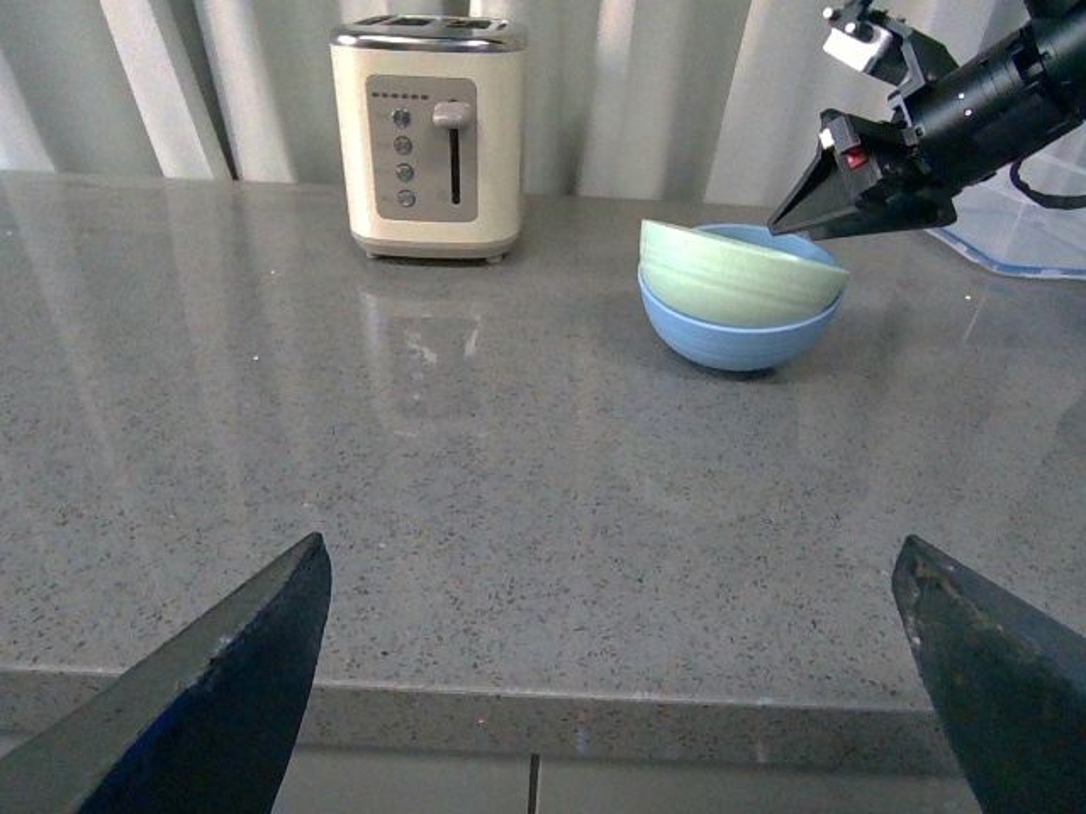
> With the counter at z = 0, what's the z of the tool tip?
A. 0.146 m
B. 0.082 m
A. 0.146 m
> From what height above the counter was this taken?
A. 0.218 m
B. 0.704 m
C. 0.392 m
A. 0.218 m
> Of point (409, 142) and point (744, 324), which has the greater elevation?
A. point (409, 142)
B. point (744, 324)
A. point (409, 142)
